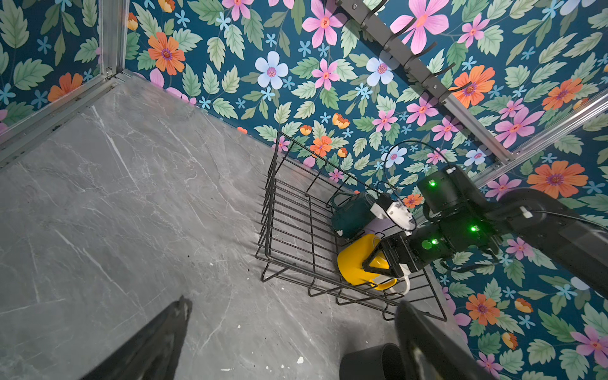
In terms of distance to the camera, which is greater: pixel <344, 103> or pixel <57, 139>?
Pixel <344, 103> is further away.

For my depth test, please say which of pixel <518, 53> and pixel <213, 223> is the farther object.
Pixel <518, 53>, it's more distant.

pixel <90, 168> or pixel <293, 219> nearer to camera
Looks like pixel <90, 168>.

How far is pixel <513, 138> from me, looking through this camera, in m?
Somewhere near 0.716 m.

